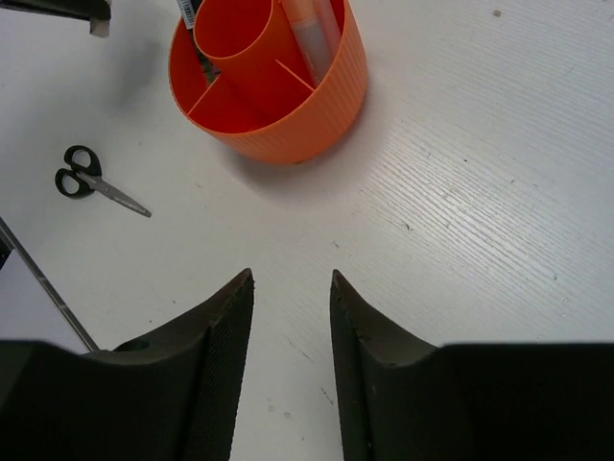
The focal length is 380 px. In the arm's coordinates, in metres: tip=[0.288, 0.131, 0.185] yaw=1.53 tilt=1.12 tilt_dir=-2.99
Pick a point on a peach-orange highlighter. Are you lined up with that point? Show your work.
Peach-orange highlighter: pixel (309, 29)
Spot straight below the gripper: (374, 294)
Gap right in the picture: about -0.020 m
Gap up in the picture: about 0.173 m
Picture right, in the arm's axes = (cos(yaw), sin(yaw)) = (cos(1.53), sin(1.53)) = (0.041, 0.999)
Picture up, in the arm's axes = (-sin(yaw), cos(yaw)) = (-0.999, 0.041)
Move = gap right * picture right + gap up * picture up = -0.020 * (0.041, 0.999) + 0.173 * (-0.999, 0.041) = (-0.174, -0.013) m
Goal = tip + move = (0.288, 0.131) + (-0.174, -0.013) = (0.114, 0.118) m
Length of the move = sqrt((-0.174)^2 + (-0.013)^2) = 0.174 m
Lined up (within 0.02 m)? 0.174 >= 0.02, so no
